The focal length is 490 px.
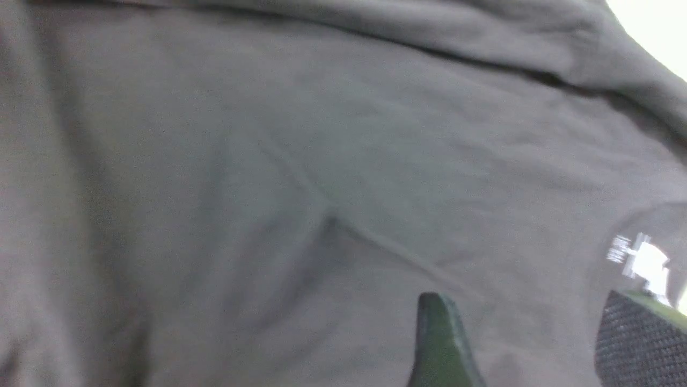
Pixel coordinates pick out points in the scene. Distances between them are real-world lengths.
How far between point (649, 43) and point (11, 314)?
42.1 cm

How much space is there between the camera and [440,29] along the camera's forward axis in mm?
307

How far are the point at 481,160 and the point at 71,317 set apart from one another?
244 millimetres

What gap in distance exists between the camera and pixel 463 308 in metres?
0.291

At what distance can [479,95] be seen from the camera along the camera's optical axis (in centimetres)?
30.9

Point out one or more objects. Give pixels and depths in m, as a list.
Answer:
- white neck label (642, 260): 0.319 m
- shirt (268, 161): 0.277 m

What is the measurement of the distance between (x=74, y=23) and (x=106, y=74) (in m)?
0.033

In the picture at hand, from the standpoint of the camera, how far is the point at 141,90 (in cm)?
26.8

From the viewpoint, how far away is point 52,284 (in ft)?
0.812

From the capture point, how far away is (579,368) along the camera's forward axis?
300 mm

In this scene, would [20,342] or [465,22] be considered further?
[465,22]

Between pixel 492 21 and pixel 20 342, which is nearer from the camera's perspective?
pixel 20 342

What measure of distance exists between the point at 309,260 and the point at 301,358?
5.3 cm

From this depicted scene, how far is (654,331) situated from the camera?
0.090 metres

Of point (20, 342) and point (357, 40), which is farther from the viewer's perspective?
point (357, 40)

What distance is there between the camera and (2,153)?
25.0cm

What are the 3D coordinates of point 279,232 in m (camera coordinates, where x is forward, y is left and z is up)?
(0.274, 0.042, -0.017)

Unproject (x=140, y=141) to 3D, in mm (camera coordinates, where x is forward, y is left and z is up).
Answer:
(265, 115, 33)
